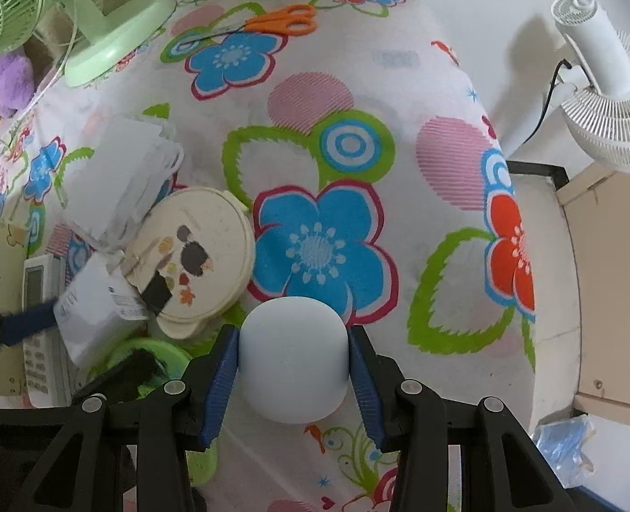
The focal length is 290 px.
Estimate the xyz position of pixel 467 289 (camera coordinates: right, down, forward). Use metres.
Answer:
(0.079, 0.017, 0.132)

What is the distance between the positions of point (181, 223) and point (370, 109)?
130 mm

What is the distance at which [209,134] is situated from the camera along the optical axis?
0.532 ft

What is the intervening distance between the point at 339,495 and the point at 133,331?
0.147 m

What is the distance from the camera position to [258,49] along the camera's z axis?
0.178 metres

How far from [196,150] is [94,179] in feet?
0.229

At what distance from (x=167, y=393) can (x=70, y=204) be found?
0.493ft

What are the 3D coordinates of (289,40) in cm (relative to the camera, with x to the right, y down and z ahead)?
(-1.6, -17.0, 17.8)

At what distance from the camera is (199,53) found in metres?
0.184

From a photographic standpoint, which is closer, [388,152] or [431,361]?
[431,361]

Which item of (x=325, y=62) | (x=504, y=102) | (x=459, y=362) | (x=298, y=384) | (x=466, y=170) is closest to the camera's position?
(x=298, y=384)

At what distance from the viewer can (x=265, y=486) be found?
0.384 ft

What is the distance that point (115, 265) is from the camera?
136 millimetres

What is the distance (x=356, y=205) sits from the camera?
0.477 feet

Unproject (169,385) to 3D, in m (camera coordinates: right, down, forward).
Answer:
(-0.043, 0.039, 0.072)

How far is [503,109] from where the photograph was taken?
0.538m

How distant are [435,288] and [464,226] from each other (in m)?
0.038

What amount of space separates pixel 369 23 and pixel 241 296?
0.775 feet

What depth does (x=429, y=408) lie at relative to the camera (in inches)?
2.60

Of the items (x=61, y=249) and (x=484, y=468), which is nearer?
(x=484, y=468)

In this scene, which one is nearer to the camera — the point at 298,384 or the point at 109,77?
the point at 298,384

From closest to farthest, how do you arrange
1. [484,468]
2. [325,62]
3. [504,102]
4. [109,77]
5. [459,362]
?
[484,468] → [459,362] → [325,62] → [109,77] → [504,102]

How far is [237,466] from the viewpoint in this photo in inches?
4.74
